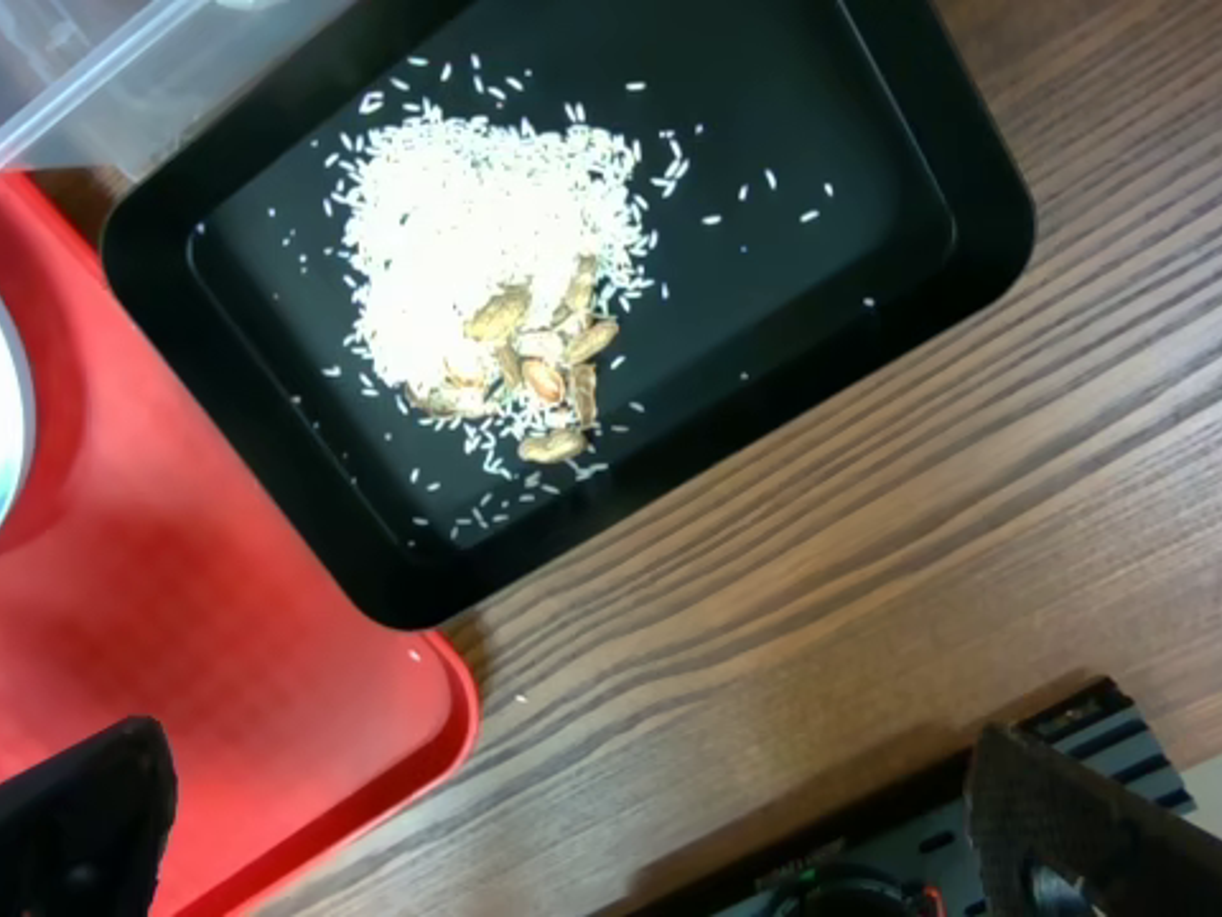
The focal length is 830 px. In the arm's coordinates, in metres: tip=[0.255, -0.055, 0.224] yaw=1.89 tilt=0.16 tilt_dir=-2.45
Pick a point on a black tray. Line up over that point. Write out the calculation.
Black tray: pixel (879, 177)
Where the gripper would land: (606, 378)
Error right in the picture ≈ 0.095 m
Error up in the picture ≈ 0.075 m
Picture right, in the arm's axes = (cos(yaw), sin(yaw)) = (cos(1.89), sin(1.89)) = (-0.314, 0.949)
Picture up, in the arm's axes = (-sin(yaw), cos(yaw)) = (-0.949, -0.314)
Move = error right * picture right + error up * picture up = 0.095 * (-0.314, 0.949) + 0.075 * (-0.949, -0.314) = (-0.101, 0.067) m
New position = tip + move = (0.255, -0.055) + (-0.101, 0.067) = (0.154, 0.012) m
Distance to move = sqrt((-0.101)^2 + 0.067^2) = 0.121 m
Lined up before the move (within 0.02 m)? 0.121 >= 0.02, so no
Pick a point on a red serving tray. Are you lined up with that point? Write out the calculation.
Red serving tray: pixel (245, 635)
Where the gripper would land: (606, 378)
Error right in the picture ≈ -0.157 m
Error up in the picture ≈ -0.120 m
Picture right, in the arm's axes = (cos(yaw), sin(yaw)) = (cos(1.89), sin(1.89)) = (-0.314, 0.949)
Picture up, in the arm's axes = (-sin(yaw), cos(yaw)) = (-0.949, -0.314)
Move = error right * picture right + error up * picture up = -0.157 * (-0.314, 0.949) + (-0.120) * (-0.949, -0.314) = (0.163, -0.111) m
New position = tip + move = (0.255, -0.055) + (0.163, -0.111) = (0.418, -0.166) m
Distance to move = sqrt(0.163^2 + (-0.111)^2) = 0.197 m
Lined up (within 0.02 m)? 0.197 >= 0.02, so no
